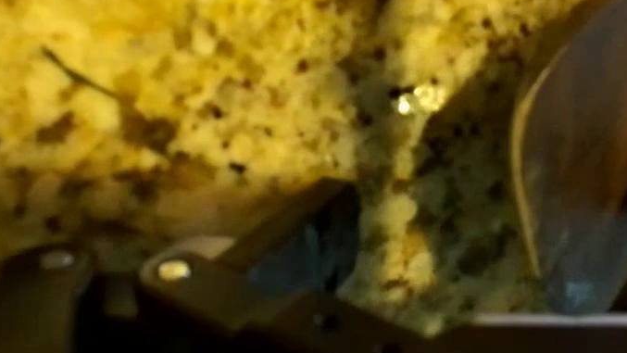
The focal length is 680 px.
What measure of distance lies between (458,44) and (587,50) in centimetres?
2.7

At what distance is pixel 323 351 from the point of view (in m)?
0.09

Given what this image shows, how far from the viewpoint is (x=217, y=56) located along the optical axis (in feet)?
0.40

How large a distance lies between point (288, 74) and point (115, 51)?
32 mm

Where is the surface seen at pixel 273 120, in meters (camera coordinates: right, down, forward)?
(-0.008, -0.011, 0.132)

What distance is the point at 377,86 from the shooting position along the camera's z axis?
0.14 meters

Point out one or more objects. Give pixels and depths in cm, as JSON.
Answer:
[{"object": "tabletop", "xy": [189, 14], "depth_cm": 11.6}]

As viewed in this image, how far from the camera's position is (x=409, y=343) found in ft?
0.28

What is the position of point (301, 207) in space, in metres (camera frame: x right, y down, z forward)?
(-0.002, 0.006, 0.132)

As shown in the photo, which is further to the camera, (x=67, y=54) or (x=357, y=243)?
(x=357, y=243)

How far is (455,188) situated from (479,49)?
3.4cm

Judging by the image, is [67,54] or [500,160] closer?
[67,54]

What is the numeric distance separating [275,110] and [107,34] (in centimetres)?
3.4

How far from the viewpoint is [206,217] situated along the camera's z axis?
134 mm

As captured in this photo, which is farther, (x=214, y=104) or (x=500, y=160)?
(x=500, y=160)

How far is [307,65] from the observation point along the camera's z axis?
5.11 inches

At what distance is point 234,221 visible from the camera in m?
0.14

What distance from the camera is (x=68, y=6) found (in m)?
0.11
